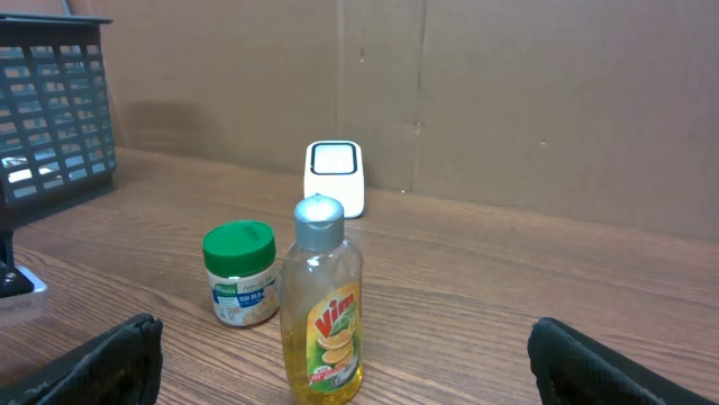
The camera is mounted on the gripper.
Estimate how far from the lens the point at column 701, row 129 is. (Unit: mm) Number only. 459
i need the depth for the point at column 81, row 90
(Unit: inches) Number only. 21.7
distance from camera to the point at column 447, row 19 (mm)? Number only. 529
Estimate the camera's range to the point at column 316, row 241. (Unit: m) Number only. 0.221
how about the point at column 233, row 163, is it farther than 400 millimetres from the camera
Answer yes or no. Yes
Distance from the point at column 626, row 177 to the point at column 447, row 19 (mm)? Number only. 341
